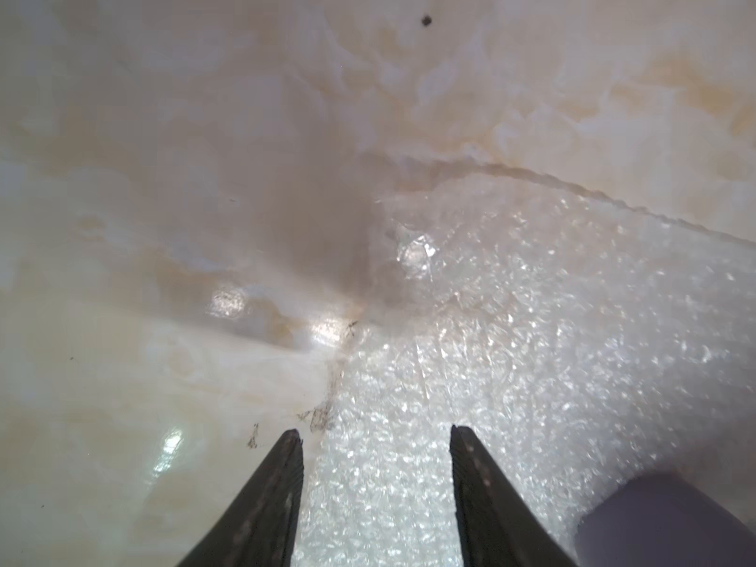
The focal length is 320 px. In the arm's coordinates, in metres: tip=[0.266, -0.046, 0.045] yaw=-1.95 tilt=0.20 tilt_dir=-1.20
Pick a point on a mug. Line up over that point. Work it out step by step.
Mug: pixel (681, 520)
Spot straight below the gripper: (358, 381)
Error right in the image ≈ 0.147 m
Error up in the image ≈ -0.072 m
Image right, in the arm's axes = (cos(yaw), sin(yaw)) = (cos(-1.95), sin(-1.95)) = (-0.370, -0.929)
Image up, in the arm's axes = (-sin(yaw), cos(yaw)) = (0.929, -0.370)
Move = error right * image right + error up * image up = 0.147 * (-0.370, -0.929) + (-0.072) * (0.929, -0.370) = (-0.121, -0.110) m
Goal = tip + move = (0.266, -0.046) + (-0.121, -0.110) = (0.145, -0.156) m
Distance to move = sqrt((-0.121)^2 + (-0.110)^2) = 0.164 m
Lined up already (within 0.02 m)? 0.164 >= 0.02, so no
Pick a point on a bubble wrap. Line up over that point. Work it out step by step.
Bubble wrap: pixel (553, 343)
Spot straight below the gripper: (358, 381)
Error right in the image ≈ 0.082 m
Error up in the image ≈ 0.009 m
Image right, in the arm's axes = (cos(yaw), sin(yaw)) = (cos(-1.95), sin(-1.95)) = (-0.370, -0.929)
Image up, in the arm's axes = (-sin(yaw), cos(yaw)) = (0.929, -0.370)
Move = error right * image right + error up * image up = 0.082 * (-0.370, -0.929) + 0.009 * (0.929, -0.370) = (-0.022, -0.080) m
Goal = tip + move = (0.266, -0.046) + (-0.022, -0.080) = (0.244, -0.126) m
Distance to move = sqrt((-0.022)^2 + (-0.080)^2) = 0.083 m
Lined up already (within 0.02 m)? 0.083 >= 0.02, so no
